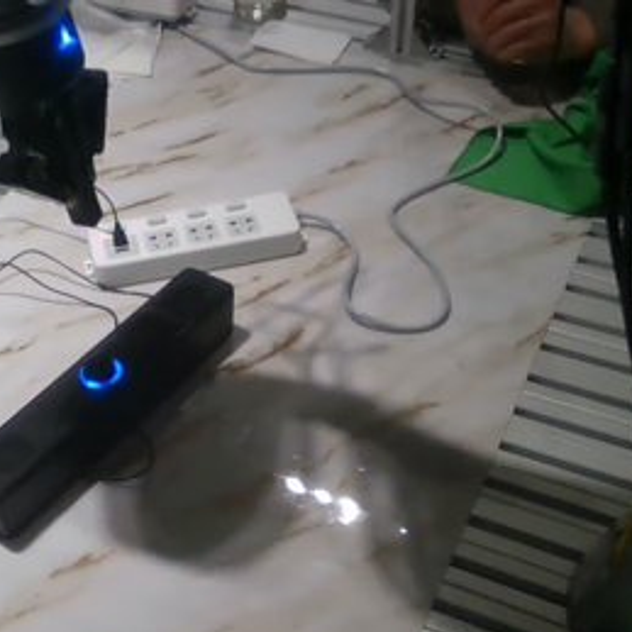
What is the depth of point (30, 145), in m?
0.757
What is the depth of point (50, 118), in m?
0.758
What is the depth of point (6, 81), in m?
0.720
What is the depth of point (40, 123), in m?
0.756
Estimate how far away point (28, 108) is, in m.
0.743
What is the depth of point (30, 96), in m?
0.728
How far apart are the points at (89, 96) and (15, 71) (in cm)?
10.6
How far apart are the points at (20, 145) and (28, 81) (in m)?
0.047
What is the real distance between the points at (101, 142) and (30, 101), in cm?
10.0
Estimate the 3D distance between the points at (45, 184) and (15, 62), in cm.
9.0
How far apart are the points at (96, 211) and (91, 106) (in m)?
0.078
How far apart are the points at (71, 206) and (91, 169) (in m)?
0.030
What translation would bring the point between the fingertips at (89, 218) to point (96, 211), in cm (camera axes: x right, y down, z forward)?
0.6, -0.5, -0.3
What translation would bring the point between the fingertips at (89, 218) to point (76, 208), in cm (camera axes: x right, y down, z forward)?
-0.5, -0.1, -2.9
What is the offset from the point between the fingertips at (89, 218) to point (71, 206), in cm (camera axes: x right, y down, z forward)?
-0.9, -0.3, -3.0
